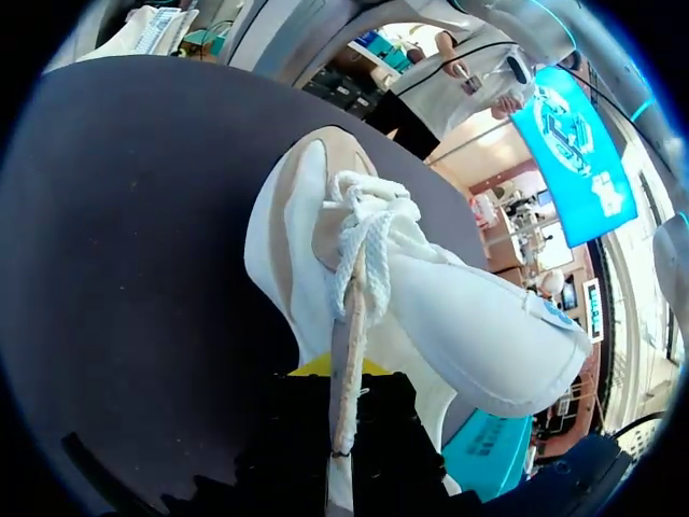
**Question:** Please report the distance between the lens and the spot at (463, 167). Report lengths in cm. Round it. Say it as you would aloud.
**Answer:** three hundred fifty-four centimetres

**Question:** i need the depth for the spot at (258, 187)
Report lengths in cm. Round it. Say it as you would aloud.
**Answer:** twenty-one centimetres

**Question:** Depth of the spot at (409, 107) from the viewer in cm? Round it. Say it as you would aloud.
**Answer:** eighty-one centimetres

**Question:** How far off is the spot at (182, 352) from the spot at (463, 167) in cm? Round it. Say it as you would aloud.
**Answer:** four hundred fifty-seven centimetres

